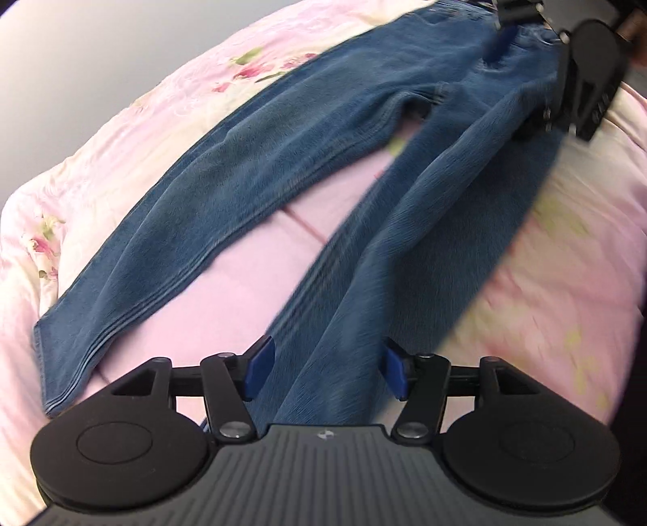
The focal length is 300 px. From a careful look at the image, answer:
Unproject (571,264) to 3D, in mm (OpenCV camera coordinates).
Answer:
(182, -5, 166)

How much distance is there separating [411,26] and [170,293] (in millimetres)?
523

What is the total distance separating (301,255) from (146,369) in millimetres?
170

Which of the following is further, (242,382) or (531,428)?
(242,382)

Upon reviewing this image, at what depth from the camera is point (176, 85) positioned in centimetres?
54.0

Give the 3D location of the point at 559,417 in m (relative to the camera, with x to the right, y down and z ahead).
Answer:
(0.060, 0.037, 0.052)

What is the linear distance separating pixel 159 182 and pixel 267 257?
8.82 inches

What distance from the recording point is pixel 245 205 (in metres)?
0.282

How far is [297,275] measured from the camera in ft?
0.773

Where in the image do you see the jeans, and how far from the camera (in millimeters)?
(283,170), 284 millimeters

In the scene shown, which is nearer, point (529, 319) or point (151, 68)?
point (529, 319)

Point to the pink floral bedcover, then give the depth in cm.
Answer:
(546, 283), 16.9 cm

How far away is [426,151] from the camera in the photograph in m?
0.230

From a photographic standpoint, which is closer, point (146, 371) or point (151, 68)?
point (146, 371)

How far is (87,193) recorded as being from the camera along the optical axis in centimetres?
47.4

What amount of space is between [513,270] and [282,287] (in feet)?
0.574

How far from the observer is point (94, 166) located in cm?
51.9

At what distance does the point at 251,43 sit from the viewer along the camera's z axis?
513 mm

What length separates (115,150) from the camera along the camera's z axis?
502 millimetres
